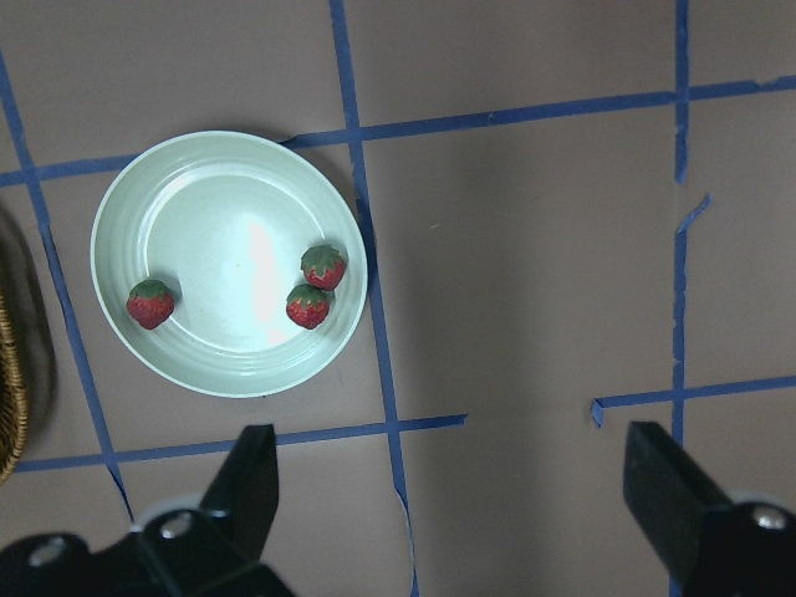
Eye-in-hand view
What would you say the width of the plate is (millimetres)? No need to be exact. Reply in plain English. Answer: It measures about 198 millimeters.
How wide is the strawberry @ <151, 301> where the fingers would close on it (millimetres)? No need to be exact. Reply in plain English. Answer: Probably around 31 millimeters.
